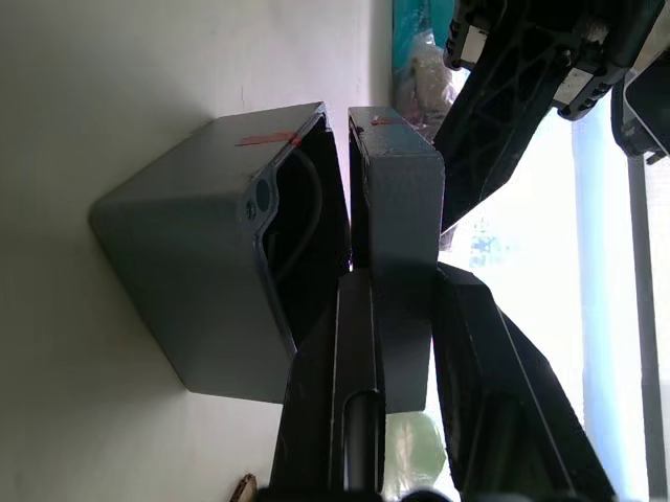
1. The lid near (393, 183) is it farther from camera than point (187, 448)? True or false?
false
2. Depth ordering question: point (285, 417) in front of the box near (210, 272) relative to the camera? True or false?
true
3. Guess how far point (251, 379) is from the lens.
111mm
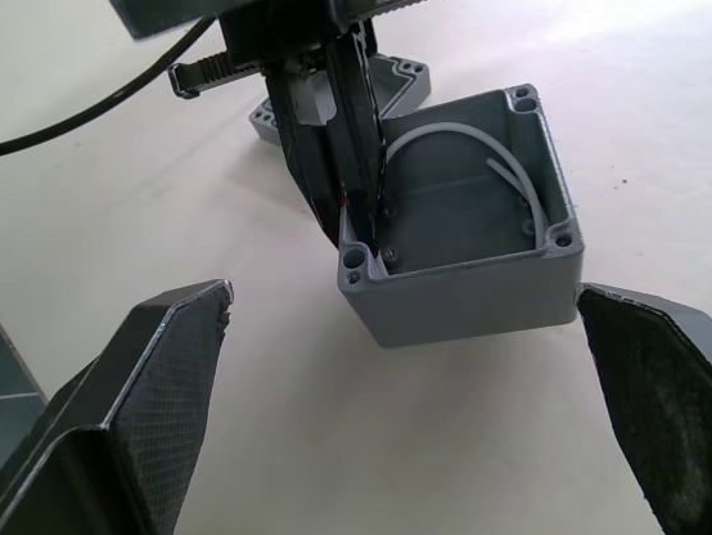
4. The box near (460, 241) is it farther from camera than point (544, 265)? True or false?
true
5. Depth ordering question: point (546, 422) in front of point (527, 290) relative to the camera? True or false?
false
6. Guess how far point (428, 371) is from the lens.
182mm
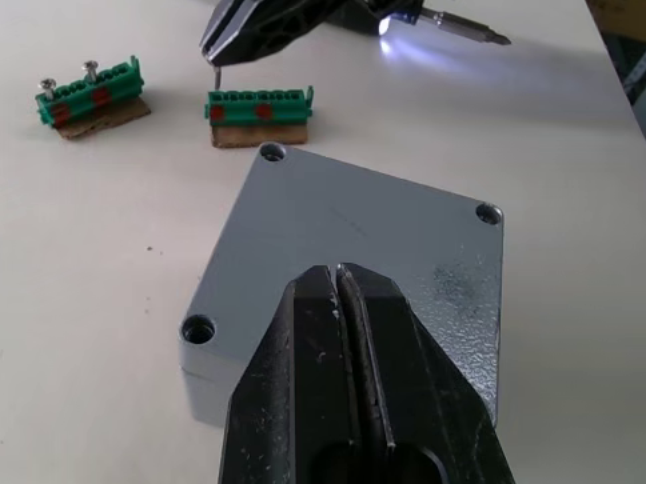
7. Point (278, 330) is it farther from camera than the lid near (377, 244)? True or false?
false
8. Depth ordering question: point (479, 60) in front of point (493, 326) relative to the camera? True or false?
false
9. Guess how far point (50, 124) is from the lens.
218mm
